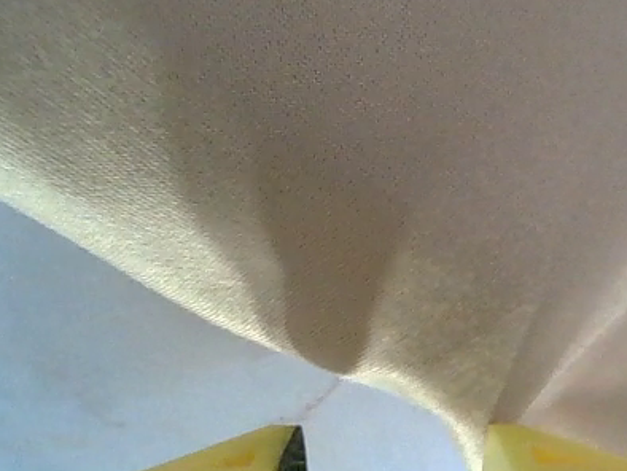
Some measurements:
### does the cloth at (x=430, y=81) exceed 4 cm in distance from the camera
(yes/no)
yes

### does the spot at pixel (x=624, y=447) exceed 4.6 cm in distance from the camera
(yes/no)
yes

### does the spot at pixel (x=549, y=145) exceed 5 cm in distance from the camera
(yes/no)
yes

